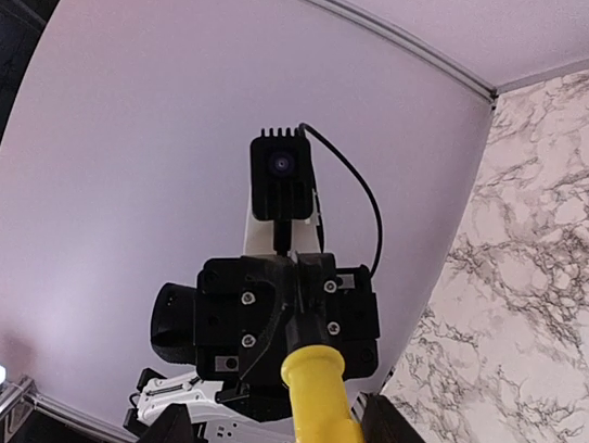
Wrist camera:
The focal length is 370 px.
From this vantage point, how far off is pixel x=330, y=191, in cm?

71.8 cm.

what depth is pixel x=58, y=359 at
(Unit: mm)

656 mm.

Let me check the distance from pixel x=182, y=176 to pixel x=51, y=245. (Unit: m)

0.310 m.

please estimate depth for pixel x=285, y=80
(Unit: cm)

69.1 cm.

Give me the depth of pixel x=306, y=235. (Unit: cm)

22.5 cm.

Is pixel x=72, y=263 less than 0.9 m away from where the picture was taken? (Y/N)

Y.

